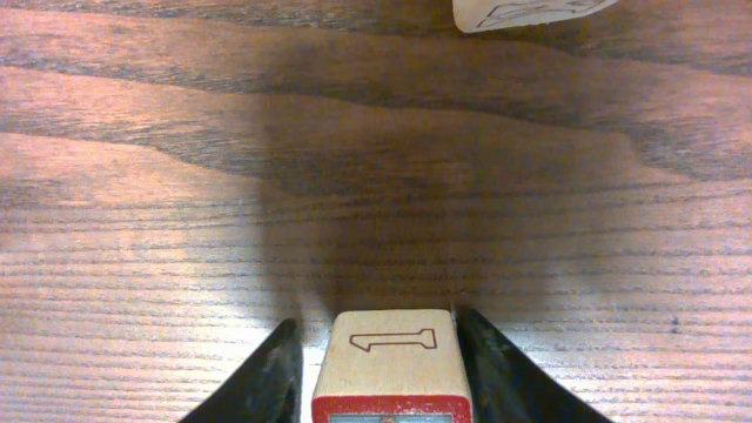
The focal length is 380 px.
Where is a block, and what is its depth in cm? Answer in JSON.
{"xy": [393, 380], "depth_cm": 7.4}
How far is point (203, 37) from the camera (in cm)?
8.3
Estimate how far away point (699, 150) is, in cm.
8.1
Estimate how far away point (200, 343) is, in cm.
10.3
